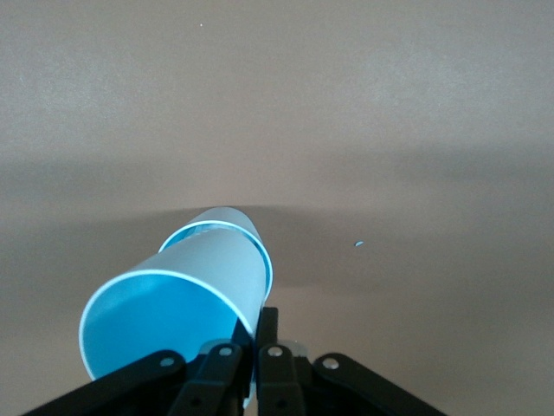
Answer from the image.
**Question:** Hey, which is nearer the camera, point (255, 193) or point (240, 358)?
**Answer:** point (240, 358)

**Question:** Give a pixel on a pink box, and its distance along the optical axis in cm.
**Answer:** not found

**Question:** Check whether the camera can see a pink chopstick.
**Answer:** no

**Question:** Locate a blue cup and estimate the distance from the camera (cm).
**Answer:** (187, 299), 20.7 cm

